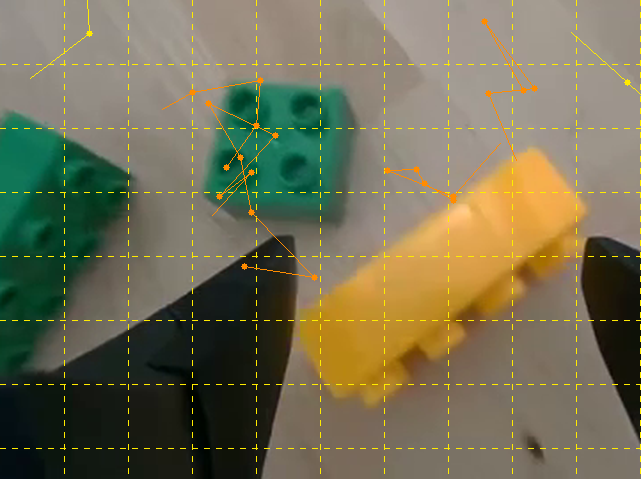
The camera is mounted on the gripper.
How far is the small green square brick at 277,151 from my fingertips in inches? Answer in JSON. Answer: {"value_in": 2.1}
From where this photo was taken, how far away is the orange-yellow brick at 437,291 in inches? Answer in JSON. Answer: {"value_in": 4.8}
